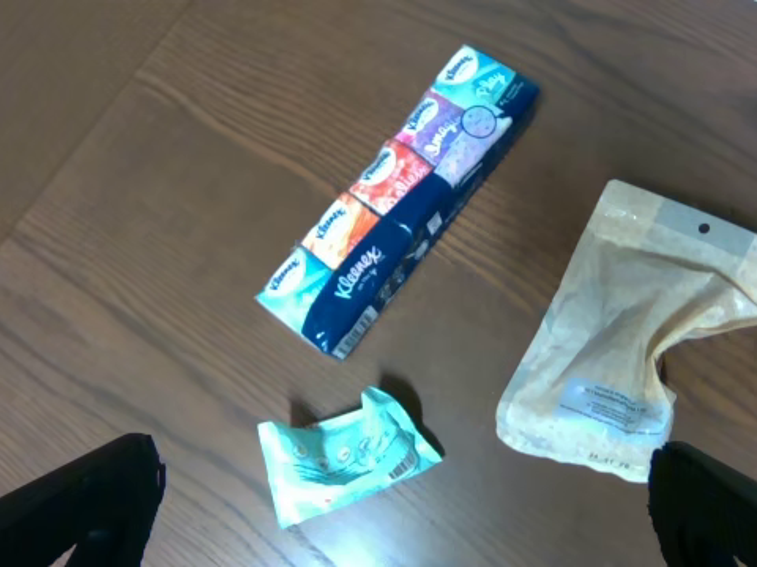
<question>Horizontally in the image, is the beige pouch on the left or the right of the teal packet?</question>
<answer>Right</answer>
<question>Is the blue tissue pack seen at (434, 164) found to the left or right of the beige pouch in this wrist-cam image?</question>
<answer>Left</answer>
<question>Hey, if I nudge the gripper 0.4 m forward, are the fingertips going to end up past the blue tissue pack? (Y/N)</question>
<answer>Y</answer>
<question>From what you can see on screen, is the teal packet up or down from the blue tissue pack?</question>
<answer>Down</answer>
